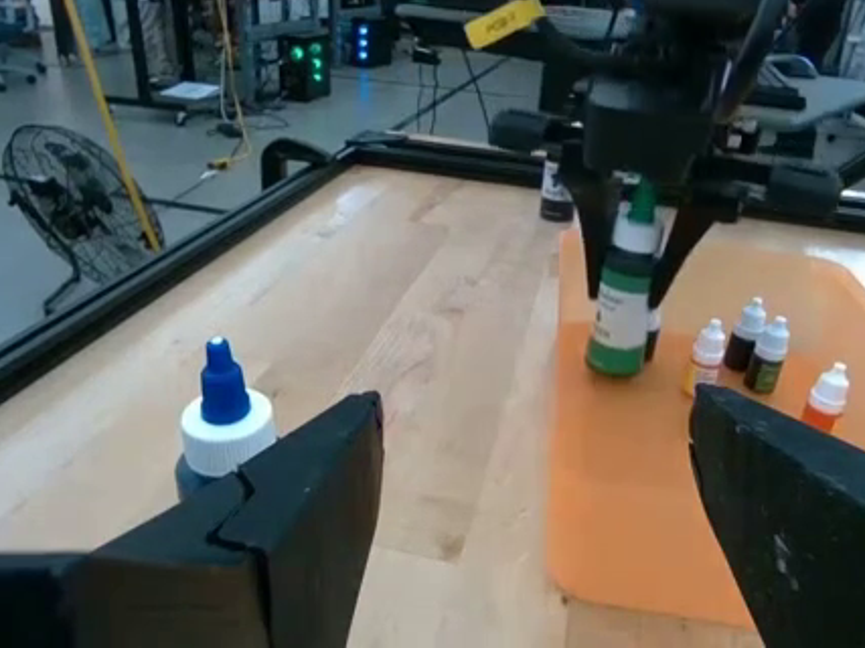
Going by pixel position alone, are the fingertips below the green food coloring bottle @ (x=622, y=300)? Yes.
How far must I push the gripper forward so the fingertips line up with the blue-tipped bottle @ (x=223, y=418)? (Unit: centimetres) Roughly 7.3 cm.
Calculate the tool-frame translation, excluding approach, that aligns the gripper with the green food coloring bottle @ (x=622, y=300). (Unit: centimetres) 7.5 cm right, then 7.8 cm down.
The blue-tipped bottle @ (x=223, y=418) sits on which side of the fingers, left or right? Left.
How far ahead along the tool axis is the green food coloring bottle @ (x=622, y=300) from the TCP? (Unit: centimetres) Roughly 25.5 cm.
